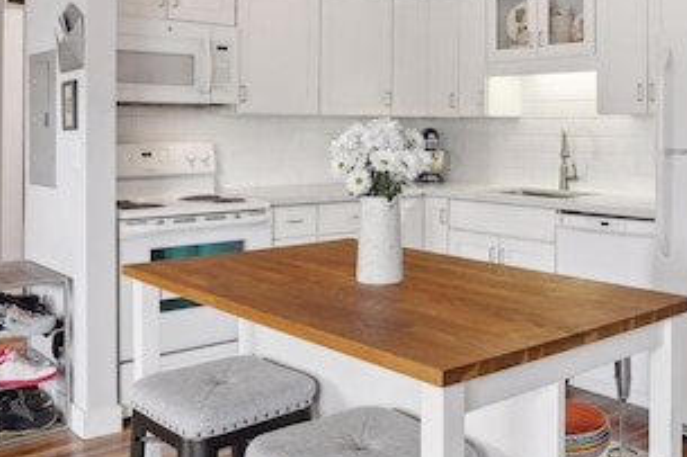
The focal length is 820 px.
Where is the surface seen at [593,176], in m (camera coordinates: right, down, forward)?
(1.39, -0.29, 4.46)

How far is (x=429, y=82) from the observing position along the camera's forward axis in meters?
5.05

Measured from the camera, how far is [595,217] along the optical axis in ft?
12.0

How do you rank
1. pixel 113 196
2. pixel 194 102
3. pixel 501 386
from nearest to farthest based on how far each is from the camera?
pixel 501 386, pixel 113 196, pixel 194 102

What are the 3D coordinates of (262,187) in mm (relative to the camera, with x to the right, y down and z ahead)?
(-461, -242, 4769)

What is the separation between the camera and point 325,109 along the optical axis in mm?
4642

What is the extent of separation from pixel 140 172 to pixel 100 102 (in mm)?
895

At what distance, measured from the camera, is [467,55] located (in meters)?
4.75

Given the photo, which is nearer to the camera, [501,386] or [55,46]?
[501,386]

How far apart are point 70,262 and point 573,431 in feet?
7.84

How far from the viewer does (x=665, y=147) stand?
10.5ft

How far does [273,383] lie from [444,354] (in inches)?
30.4

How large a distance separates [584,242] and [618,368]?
0.61 m

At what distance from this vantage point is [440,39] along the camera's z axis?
4.94 metres

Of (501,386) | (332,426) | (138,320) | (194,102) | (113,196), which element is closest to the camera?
(501,386)

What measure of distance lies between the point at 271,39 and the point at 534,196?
5.34 ft

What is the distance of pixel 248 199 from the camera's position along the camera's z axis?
4.16 meters

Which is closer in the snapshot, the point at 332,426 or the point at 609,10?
the point at 332,426

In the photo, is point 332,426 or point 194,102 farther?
point 194,102

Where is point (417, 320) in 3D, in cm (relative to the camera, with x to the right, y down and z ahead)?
(15, 18, 167)

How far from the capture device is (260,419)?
2.02m

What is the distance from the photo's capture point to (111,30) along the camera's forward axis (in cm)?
338

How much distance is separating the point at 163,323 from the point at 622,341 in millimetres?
2412
